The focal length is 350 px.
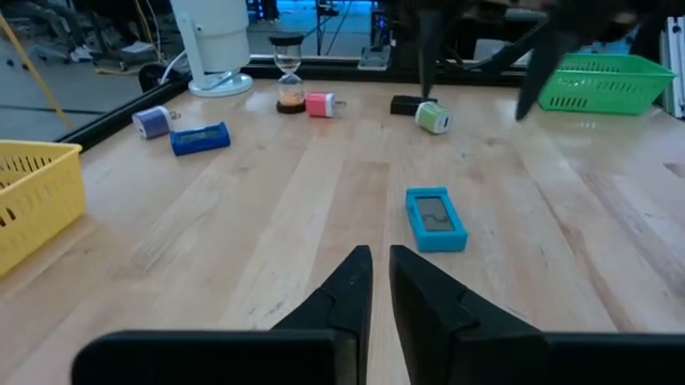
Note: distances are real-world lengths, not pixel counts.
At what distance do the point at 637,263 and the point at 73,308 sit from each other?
0.381 meters

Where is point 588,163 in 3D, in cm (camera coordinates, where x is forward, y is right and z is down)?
(36.1, 25.5, -3.5)

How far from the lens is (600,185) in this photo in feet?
1.070

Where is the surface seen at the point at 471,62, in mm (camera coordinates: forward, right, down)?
(585, 214, -227)

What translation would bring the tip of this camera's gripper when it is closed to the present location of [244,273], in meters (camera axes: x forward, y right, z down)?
(0.130, -0.080, 0.034)

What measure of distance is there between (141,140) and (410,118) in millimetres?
338

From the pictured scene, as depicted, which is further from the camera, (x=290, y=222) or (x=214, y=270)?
(x=290, y=222)

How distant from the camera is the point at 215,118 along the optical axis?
470 millimetres

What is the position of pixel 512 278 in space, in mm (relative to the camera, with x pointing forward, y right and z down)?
(234, 113, 56)

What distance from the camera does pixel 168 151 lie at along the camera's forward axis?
0.394m

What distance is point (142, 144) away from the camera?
1.336ft

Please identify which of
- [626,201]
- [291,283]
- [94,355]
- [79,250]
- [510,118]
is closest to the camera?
[94,355]

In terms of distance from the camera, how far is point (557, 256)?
0.251m

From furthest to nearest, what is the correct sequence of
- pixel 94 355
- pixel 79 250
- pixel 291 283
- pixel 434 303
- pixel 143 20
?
pixel 143 20, pixel 79 250, pixel 291 283, pixel 434 303, pixel 94 355

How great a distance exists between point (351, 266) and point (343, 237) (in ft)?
0.600

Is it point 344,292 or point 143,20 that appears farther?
point 143,20

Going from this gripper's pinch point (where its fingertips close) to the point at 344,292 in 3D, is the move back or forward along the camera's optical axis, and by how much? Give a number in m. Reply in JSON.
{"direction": "back", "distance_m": 0.037}

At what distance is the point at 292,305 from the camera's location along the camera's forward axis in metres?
0.218

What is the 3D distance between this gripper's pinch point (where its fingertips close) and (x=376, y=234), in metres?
0.165

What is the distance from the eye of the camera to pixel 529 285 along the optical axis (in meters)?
0.229

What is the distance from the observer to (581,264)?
24.3 centimetres

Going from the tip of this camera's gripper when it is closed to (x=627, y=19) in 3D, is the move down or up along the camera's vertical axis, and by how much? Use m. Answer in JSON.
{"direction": "up", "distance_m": 0.130}

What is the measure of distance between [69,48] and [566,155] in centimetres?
456.1

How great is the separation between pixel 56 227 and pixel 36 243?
0.017 metres

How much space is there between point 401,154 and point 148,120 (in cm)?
30.0

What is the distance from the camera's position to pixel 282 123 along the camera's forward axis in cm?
45.5

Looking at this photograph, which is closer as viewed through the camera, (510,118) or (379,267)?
(379,267)
